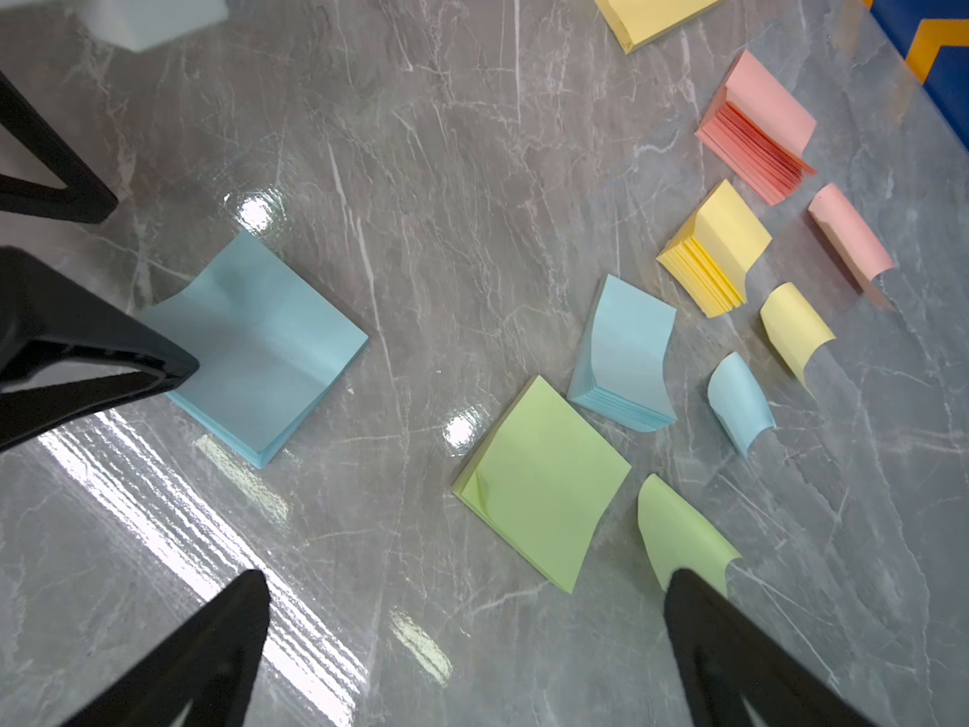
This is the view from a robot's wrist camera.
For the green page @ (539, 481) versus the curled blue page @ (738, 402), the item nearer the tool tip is the green page.
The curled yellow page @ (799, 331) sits thirty-one centimetres from the gripper's fingertips.
